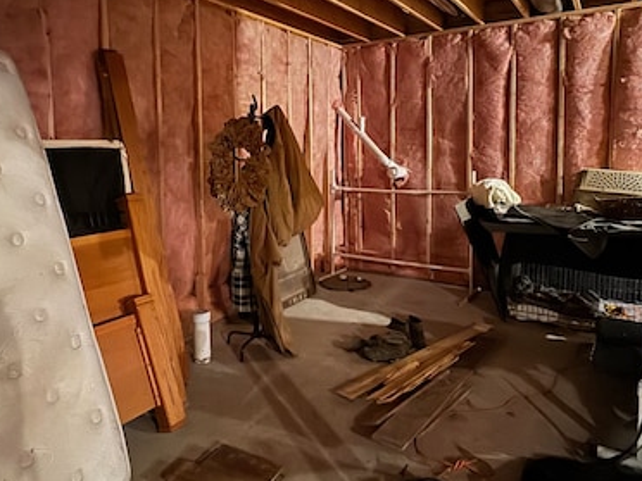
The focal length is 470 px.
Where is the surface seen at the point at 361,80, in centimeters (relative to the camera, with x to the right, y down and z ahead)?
(42, -176, 493)

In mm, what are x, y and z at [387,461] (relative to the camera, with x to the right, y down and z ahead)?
(275, 938, 2187)

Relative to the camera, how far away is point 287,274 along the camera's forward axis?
4.13 meters

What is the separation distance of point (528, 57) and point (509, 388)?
2.94 m

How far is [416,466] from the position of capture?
2.16 metres

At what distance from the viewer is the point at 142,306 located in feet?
7.49

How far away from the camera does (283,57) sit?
412 centimetres

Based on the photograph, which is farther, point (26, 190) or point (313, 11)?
point (313, 11)

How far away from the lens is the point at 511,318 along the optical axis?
12.9 feet

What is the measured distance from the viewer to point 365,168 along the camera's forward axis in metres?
5.08

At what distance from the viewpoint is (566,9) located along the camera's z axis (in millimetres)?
4148

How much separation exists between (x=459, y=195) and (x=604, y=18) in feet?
6.26

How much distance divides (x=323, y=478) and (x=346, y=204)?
348 centimetres

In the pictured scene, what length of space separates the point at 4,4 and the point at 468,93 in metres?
3.79

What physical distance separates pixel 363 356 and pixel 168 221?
1.61m

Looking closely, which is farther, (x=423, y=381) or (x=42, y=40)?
(x=423, y=381)

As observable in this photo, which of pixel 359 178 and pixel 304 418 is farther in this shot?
pixel 359 178

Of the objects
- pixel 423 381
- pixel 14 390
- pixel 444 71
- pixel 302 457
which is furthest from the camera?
pixel 444 71

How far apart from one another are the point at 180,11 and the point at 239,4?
590 millimetres

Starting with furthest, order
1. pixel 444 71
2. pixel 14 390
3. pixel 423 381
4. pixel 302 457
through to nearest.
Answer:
1. pixel 444 71
2. pixel 423 381
3. pixel 302 457
4. pixel 14 390

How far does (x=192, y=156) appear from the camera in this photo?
11.0 ft

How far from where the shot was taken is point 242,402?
8.54 ft

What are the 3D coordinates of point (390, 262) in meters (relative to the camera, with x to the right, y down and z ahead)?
(0.72, 0.20, 5.09)
